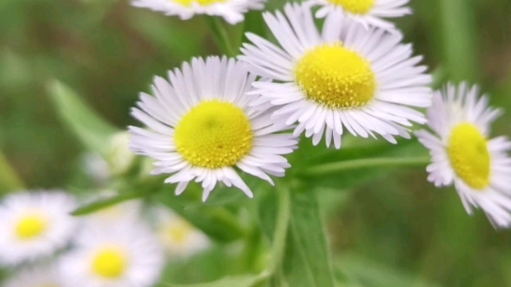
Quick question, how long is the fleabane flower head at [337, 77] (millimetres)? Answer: 17 millimeters
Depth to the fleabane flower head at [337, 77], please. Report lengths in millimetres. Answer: 86 millimeters
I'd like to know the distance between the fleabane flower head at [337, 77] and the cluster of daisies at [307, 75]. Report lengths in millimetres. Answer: 3 millimeters
